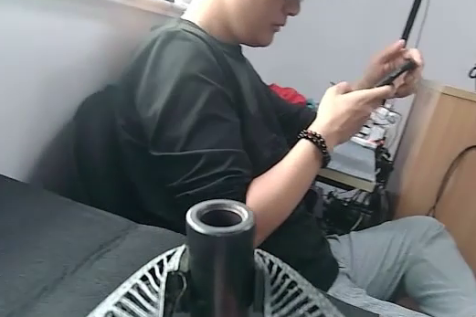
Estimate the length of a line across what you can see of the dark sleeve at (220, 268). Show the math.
True size ≈ 2.0 cm
Opposite edges: (187, 268), (254, 268)
Apparent size = 254 - 187 = 67 px
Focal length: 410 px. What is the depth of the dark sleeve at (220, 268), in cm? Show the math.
Distance = focal length * true size / apparent size = 410 * 2.0 / 67 = 12.2 cm
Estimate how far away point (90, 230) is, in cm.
46.9
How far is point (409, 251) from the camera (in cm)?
88.9
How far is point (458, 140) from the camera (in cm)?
117.8
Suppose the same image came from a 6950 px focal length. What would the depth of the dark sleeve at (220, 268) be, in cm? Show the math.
Distance = focal length * true size / apparent size = 6950 * 2.0 / 67 = 207.5 cm
